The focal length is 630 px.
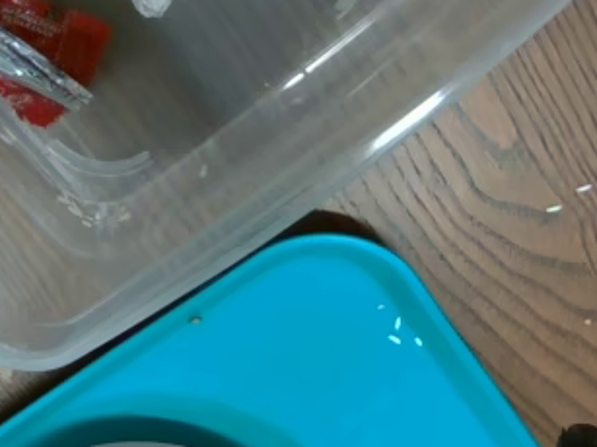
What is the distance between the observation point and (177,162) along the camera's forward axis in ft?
0.83

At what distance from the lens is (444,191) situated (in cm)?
27.1

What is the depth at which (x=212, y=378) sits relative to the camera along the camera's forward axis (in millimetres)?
284

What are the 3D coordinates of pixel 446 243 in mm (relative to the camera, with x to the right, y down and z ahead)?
(63, 9, 279)

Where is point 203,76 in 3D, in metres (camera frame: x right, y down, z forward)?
(-0.037, -0.057, 0.244)

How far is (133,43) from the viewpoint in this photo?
0.780ft

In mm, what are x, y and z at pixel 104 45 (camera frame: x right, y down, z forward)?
(-68, -62, 214)

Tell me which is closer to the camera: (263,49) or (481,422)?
(263,49)

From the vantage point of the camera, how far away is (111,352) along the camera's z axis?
0.27 meters

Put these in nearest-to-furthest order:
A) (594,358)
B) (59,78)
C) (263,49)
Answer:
1. (59,78)
2. (263,49)
3. (594,358)

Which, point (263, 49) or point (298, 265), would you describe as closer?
point (263, 49)

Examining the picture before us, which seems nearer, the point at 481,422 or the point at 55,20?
the point at 55,20

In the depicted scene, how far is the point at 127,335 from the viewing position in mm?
269

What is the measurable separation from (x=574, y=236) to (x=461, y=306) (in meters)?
0.06

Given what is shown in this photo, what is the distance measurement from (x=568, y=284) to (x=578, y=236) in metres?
0.02

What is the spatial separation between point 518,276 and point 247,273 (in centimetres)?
12.0

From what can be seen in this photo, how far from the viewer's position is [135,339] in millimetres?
265

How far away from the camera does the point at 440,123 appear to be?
262 millimetres

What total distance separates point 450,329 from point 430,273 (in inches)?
1.00

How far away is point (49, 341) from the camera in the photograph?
0.16 m

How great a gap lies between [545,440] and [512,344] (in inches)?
2.26

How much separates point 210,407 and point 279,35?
16.6cm

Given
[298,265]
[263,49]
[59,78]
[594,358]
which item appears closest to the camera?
[59,78]
